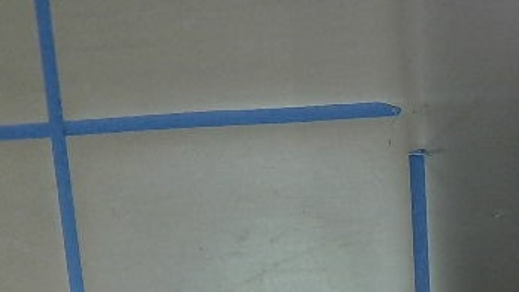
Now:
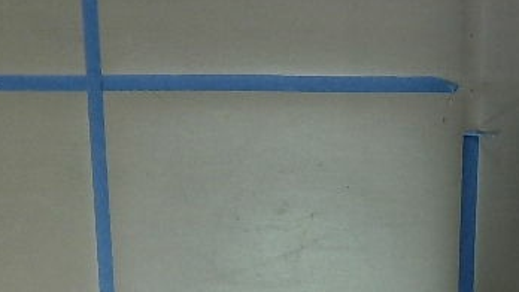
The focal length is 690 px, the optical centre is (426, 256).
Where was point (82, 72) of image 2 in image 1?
[45, 119]
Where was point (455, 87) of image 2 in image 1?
[398, 110]
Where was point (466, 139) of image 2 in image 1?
[412, 158]
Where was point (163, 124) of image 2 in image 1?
[125, 164]
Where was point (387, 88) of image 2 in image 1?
[334, 116]
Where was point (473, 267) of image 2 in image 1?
[429, 280]
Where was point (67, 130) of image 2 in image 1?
[35, 175]
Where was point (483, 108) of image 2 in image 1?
[427, 128]
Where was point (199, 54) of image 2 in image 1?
[154, 95]
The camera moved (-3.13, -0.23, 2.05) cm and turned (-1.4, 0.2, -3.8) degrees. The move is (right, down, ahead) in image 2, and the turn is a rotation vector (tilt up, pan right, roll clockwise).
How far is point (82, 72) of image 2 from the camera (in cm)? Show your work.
Same point in image 1: (45, 119)
Lens distortion: small
With the camera's turn undone = (45, 119) rotated by (1.4, -0.2, 3.8) degrees = (50, 76)
Shift in x = 50 − 82 = -32 px
Pixels from centre = 50 − 426 = -376 px
Depth = (focal length × move right − pixels from centre × move ahead) / shift = (690 × (-3.13) − (-376) × 2.05) / (-32) = (-2159.7 − (-770.8)) / (-32) = -1388.9 / (-32) = 43.4 cm
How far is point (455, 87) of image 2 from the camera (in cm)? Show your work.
Same point in image 1: (398, 110)
Lens distortion: small
With the camera's turn undone = (398, 110) rotated by (1.4, -0.2, 3.8) degrees = (406, 91)
Shift in x = 406 − 455 = -49 px
Pixels from centre = 406 − 426 = -20 px
Depth = (focal length × move right − pixels from centre × move ahead) / shift = (690 × (-3.13) − (-20) × 2.05) / (-49) = (-2159.7 − (-41)) / (-49) = -2118.7 / (-49) = 43.2 cm
